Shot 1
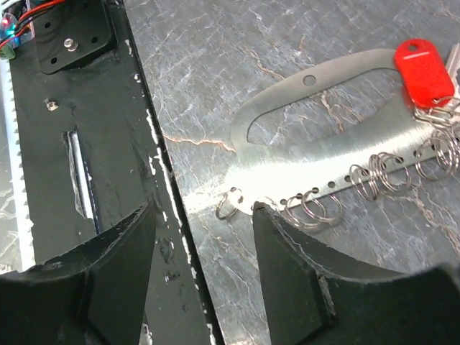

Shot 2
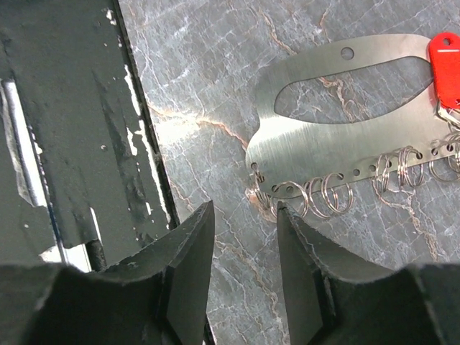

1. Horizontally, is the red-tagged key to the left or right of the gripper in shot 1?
Right
